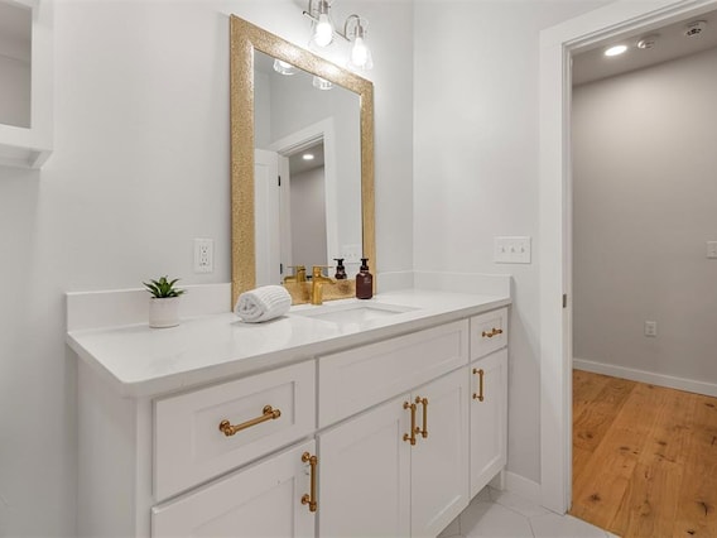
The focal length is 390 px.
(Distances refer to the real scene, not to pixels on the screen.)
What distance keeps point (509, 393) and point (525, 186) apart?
3.06 ft

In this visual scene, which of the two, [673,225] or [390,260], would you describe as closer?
[390,260]

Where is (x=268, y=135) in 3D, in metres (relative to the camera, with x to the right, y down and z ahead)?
(-0.34, -0.51, 1.49)

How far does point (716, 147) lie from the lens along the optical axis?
2.84 m

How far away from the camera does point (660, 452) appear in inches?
83.4

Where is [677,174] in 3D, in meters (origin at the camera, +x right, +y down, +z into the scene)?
(2.40, -0.71, 3.00)

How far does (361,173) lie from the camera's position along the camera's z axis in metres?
1.91

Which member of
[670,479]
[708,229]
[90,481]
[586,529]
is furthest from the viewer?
[708,229]

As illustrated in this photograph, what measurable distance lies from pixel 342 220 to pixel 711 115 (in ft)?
9.59

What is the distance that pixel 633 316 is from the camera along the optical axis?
3.25 metres

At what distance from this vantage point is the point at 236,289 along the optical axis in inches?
54.2

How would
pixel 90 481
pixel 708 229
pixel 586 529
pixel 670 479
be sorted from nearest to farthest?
1. pixel 90 481
2. pixel 586 529
3. pixel 670 479
4. pixel 708 229

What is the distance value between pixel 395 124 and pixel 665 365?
2851 millimetres

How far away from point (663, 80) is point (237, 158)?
3373mm

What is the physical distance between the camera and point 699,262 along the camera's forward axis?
9.63 feet

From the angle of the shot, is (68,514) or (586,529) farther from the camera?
(586,529)

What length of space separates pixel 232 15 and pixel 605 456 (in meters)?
2.65

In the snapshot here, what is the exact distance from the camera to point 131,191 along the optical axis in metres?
1.17

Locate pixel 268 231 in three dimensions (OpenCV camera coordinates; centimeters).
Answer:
(-35, -14, 150)

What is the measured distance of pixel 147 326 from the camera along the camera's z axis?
1.14m

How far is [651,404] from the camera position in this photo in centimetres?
276

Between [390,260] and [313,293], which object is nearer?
[313,293]

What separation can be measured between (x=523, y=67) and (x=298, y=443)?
178cm
